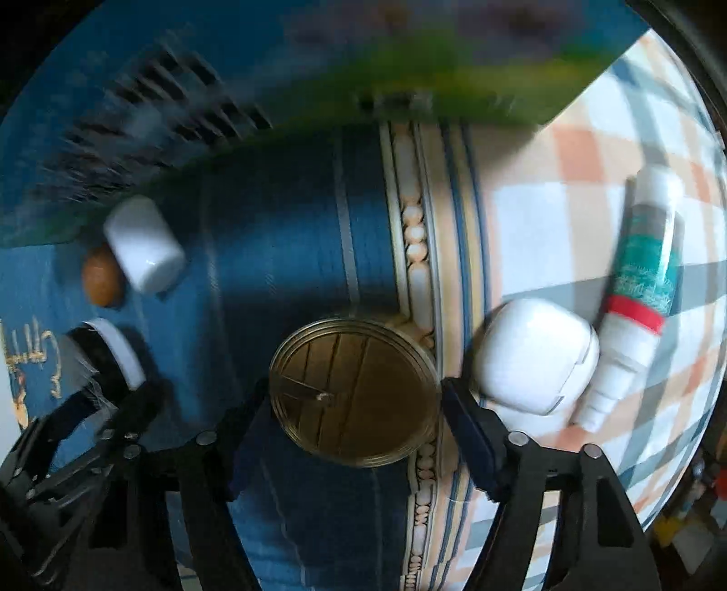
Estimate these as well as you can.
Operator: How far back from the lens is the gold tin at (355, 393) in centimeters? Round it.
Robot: It's about 9 centimetres away.
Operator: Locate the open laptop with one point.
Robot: I can't spot any open laptop.
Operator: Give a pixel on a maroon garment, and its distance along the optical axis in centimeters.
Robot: I don't see the maroon garment anywhere in the frame.
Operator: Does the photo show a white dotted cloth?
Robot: no
